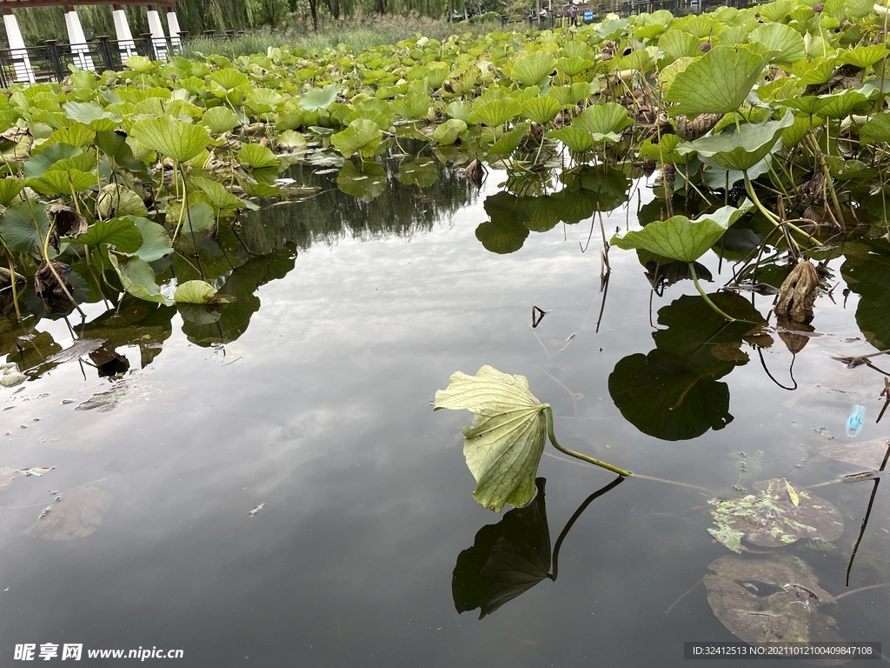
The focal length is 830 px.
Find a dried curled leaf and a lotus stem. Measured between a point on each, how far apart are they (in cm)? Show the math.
Dried curled leaf: at (799, 293), depth ≈ 247.0 cm
Lotus stem: at (573, 452), depth ≈ 185.9 cm
Gap in the image plane ≈ 85.4 cm
Depth gap = 247.0 - 185.9 = 61.1 cm
Straight-line distance = √(gap in the image plane² + depth gap²) = √(85.4² + 61.1²) = 105.0 cm
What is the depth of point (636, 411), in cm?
211.6
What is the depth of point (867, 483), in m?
1.798
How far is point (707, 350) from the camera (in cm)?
240.4
